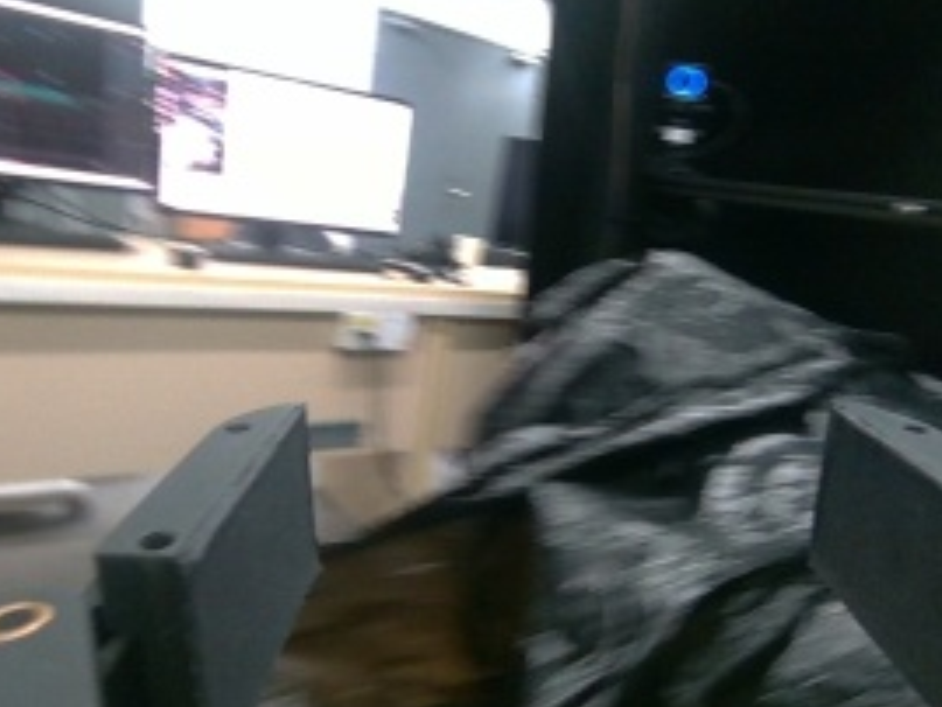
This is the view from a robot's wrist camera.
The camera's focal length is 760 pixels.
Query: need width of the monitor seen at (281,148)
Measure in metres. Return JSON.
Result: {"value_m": 0.345}
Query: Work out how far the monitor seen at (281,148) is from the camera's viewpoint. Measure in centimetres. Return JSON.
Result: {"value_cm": 188.3}
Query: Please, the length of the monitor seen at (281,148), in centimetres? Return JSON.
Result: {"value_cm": 63.7}
